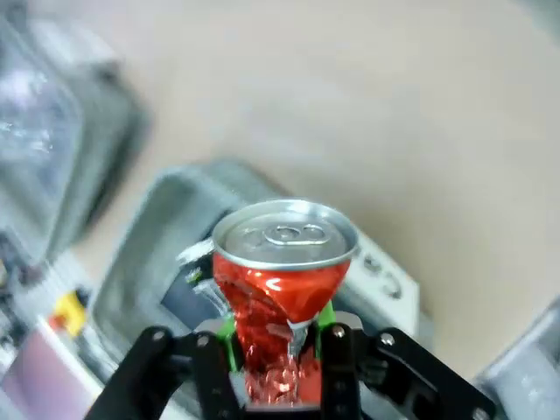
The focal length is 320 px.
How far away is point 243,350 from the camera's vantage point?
0.373 feet

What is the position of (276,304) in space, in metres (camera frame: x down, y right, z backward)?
(0.030, -0.001, -0.107)

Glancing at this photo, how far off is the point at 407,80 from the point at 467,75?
0.195 feet

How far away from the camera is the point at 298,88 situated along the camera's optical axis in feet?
0.881

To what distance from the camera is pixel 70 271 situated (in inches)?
22.04

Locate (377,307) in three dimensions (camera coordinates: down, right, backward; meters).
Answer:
(0.063, 0.067, -0.209)

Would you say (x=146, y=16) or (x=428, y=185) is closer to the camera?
(x=428, y=185)

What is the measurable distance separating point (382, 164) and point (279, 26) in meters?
0.160

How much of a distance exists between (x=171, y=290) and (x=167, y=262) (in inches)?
1.34

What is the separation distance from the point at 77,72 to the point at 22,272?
0.456m

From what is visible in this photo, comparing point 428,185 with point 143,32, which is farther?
point 143,32

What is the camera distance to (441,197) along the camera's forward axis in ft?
0.847

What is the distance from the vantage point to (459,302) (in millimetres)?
270

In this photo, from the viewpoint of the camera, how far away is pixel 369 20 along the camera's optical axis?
0.242 metres

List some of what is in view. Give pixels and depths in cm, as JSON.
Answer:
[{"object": "basket", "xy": [161, 206], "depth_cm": 26.2}, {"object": "red can", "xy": [282, 272], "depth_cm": 10.5}]

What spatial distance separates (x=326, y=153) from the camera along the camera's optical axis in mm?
274

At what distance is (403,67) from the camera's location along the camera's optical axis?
24.5 centimetres
